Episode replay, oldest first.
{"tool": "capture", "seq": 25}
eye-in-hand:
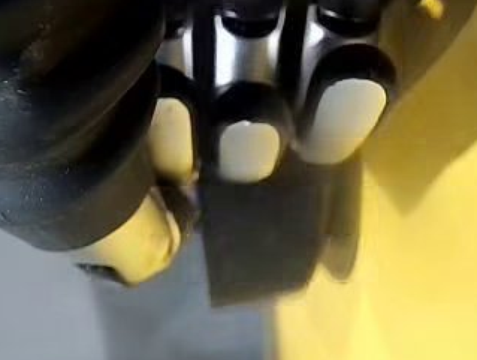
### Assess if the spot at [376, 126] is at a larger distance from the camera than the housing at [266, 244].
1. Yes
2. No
2

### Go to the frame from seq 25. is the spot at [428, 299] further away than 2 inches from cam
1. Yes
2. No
1

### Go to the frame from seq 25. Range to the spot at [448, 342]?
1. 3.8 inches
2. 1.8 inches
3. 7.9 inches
1

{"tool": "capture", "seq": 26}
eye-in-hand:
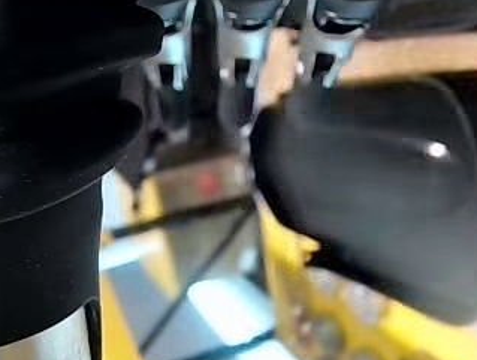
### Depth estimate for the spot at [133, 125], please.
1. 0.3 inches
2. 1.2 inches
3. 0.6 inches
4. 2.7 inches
4

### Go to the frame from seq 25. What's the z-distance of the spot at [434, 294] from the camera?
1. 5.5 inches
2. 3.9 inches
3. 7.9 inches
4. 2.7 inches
2

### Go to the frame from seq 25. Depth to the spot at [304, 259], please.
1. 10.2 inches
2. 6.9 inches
2

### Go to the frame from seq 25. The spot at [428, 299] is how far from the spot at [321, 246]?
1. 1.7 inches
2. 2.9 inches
2

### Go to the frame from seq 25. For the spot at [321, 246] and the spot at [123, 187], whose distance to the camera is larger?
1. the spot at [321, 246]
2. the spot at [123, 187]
1

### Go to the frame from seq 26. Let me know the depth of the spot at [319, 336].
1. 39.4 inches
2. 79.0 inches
1

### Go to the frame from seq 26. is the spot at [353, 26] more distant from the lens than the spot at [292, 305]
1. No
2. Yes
1

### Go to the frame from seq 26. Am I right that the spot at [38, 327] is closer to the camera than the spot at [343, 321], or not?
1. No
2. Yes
2

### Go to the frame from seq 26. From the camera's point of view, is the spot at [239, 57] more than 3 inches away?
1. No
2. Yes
2

